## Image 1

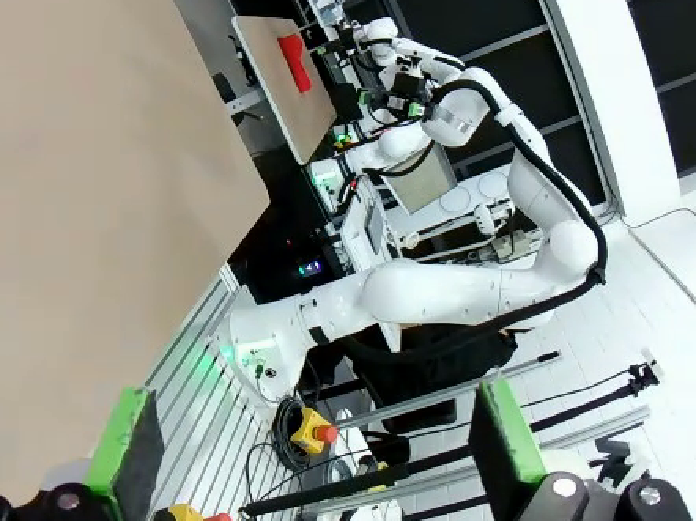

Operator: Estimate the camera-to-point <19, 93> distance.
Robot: 1.8 ft.
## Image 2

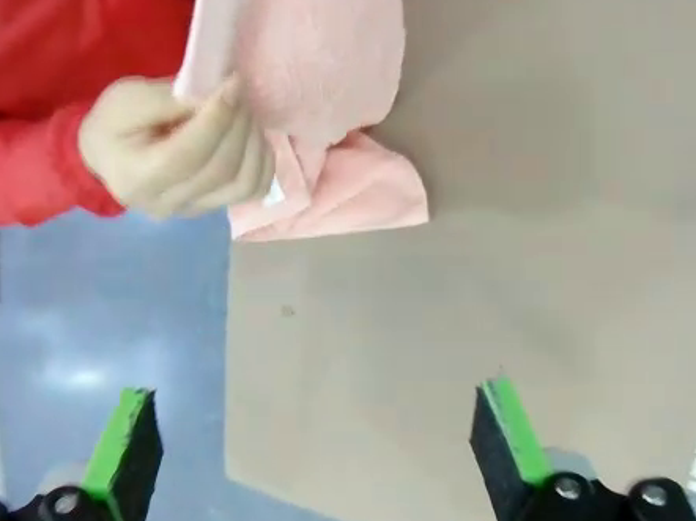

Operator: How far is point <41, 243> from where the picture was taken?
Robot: 8.6 ft.
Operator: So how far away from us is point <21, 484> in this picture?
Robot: 9.5 ft.
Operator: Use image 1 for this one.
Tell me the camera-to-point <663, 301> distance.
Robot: 11.8 ft.
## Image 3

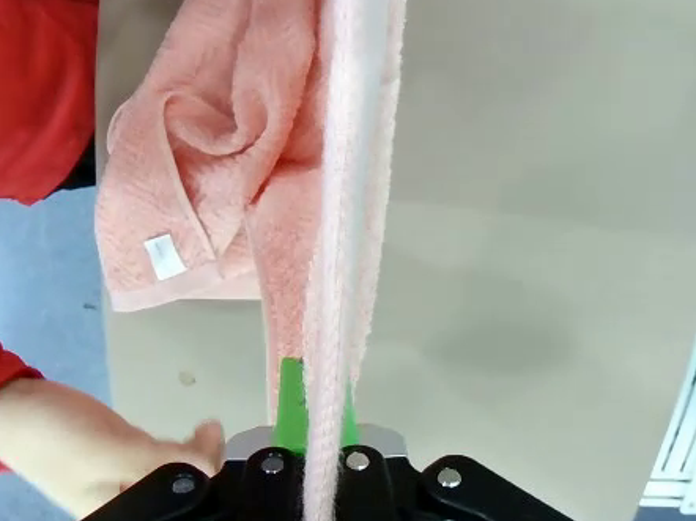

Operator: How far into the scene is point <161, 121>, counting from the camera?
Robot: 1.4 ft.
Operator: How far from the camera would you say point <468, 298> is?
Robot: 1.6 ft.
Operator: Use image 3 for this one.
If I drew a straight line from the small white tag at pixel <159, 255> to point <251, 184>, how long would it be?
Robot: 0.5 ft.
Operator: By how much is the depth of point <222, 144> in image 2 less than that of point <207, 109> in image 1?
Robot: 2.4 ft.
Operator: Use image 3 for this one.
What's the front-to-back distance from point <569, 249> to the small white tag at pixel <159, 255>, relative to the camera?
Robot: 0.3 ft.
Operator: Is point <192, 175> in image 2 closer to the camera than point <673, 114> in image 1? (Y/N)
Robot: Y.
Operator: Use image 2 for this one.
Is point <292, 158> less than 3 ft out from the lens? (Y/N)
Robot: Y.
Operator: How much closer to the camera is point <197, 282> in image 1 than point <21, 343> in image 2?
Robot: 6.5 ft.
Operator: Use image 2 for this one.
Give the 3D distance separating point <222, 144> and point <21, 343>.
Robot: 10.0 ft.
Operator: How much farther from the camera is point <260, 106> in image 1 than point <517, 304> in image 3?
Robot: 5.8 ft.
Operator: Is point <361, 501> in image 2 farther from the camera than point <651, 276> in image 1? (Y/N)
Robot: N.
